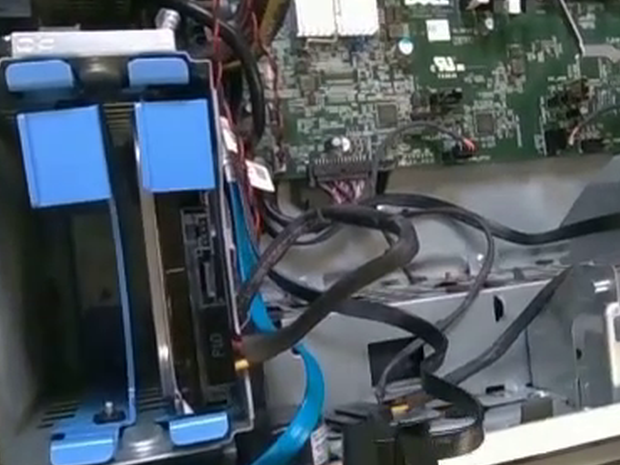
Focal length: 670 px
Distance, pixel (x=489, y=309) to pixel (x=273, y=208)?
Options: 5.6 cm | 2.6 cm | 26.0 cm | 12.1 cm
12.1 cm
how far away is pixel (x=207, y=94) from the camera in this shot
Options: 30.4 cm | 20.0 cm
20.0 cm
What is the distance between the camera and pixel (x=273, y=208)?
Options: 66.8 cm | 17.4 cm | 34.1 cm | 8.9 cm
34.1 cm
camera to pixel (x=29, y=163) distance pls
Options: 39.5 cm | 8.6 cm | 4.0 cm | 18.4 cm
18.4 cm
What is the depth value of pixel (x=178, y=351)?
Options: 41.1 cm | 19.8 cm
19.8 cm
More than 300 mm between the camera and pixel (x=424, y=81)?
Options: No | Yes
Yes
